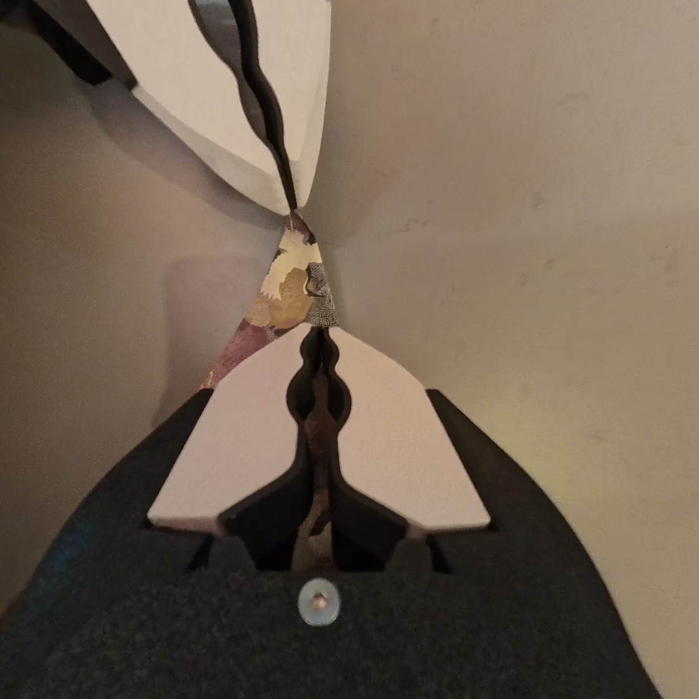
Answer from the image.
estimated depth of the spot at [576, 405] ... 149 millimetres
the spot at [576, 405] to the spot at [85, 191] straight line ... 243 millimetres
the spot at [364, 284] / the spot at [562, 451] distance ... 106 millimetres
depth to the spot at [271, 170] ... 113 millimetres
